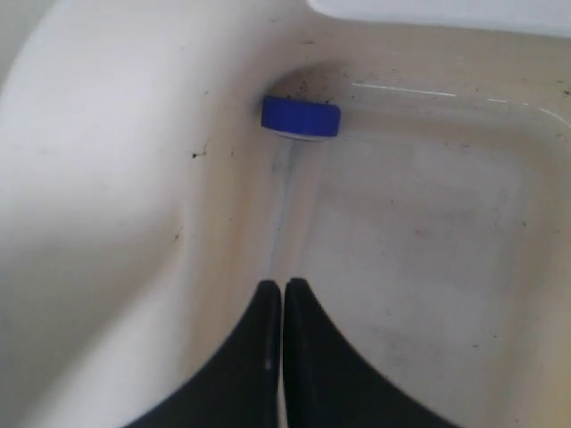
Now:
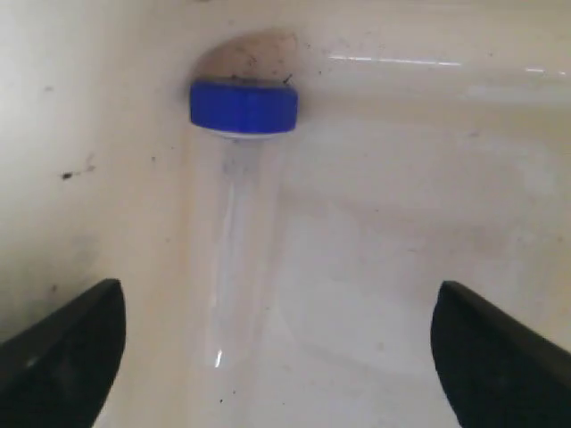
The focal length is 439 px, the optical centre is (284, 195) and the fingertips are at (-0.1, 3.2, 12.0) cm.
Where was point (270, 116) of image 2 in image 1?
[321, 124]
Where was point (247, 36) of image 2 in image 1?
[305, 67]
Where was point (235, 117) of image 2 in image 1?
[297, 122]
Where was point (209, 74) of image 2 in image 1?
[273, 94]
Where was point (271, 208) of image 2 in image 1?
[311, 197]
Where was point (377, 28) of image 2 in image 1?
[399, 66]
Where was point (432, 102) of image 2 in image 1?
[433, 121]
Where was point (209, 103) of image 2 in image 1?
[278, 112]
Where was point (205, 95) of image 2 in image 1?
[276, 107]
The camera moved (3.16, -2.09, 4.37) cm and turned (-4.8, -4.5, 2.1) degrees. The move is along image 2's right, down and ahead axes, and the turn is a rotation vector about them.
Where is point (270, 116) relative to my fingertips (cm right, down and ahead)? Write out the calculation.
Same point in image 1: (321, 124)
Lens distortion: small
Corrected for the turn = (321, 124) rotated by (4.8, 4.5, -2.1) degrees = (354, 83)
Parallax in x = 354 − 270 = 84 px
Pixels from centre = 354 − 284 = 70 px
Depth = (focal length × move right − pixels from centre × move ahead) ÷ parallax = (439 × 3.16 − 70 × 4.37) ÷ 84 = (1387.24 − 305.9) ÷ 84 = 1081.34 ÷ 84 = 12.9 cm
Right of the camera = (x − centre x) × depth ÷ focal length = (270 − 284) × 12.9 ÷ 439 = -0.4 cm
Down from the camera = (y − centre y) × depth ÷ focal length = (116 − 195) × 12.9 ÷ 439 = -2.3 cm
Offset = (right, down, depth) − fingertips = (-0.4, -2.3, 12.9) − (-0.1, 3.2, 12.0) = (-0.3, -5.5, 0.9) cm
Between the fingers? no
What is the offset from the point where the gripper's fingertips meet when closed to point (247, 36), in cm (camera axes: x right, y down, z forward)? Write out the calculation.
Same point in image 1: (305, 67)
Lens distortion: small
Corrected for the turn = (305, 67) rotated by (4.8, 4.5, -2.1) degrees = (335, 24)
Parallax in x = 335 − 247 = 88 px
Pixels from centre = 335 − 284 = 51 px
Depth = (focal length × move right − pixels from centre × move ahead) ÷ parallax = (439 × 3.16 − 51 × 4.37) ÷ 88 = (1387.24 − 222.87) ÷ 88 = 1164.37 ÷ 88 = 13.2 cm
Right of the camera = (x − centre x) × depth ÷ focal length = (247 − 284) × 13.2 ÷ 439 = -1.1 cm
Down from the camera = (y − centre y) × depth ÷ focal length = (36 − 195) × 13.2 ÷ 439 = -4.8 cm
Offset = (right, down, depth) − fingertips = (-1.1, -4.8, 13.2) − (-0.1, 3.2, 12.0) = (-1.0, -8.0, 1.2) cm
Between the fingers? no
